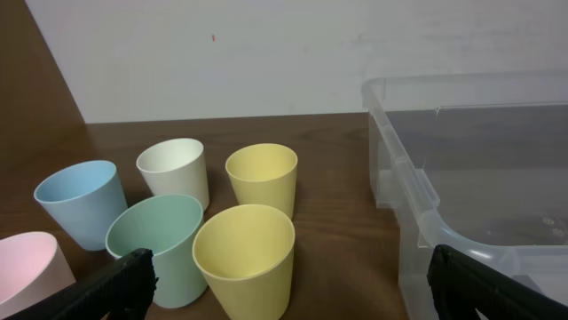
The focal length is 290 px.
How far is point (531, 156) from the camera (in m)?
0.368
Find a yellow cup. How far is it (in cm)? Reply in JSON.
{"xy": [261, 167], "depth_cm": 34.7}
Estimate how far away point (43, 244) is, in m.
0.240
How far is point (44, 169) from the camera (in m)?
0.491
